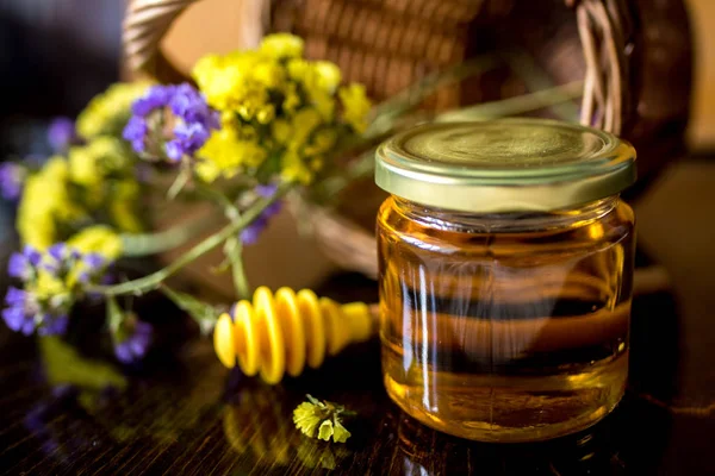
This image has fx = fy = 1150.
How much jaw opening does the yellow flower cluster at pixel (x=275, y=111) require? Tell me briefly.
The width of the yellow flower cluster at pixel (x=275, y=111) is 0.052 m.
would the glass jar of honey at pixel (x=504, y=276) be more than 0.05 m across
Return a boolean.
true
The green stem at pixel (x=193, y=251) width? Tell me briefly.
The real-world width of the green stem at pixel (x=193, y=251) is close to 0.003 m.
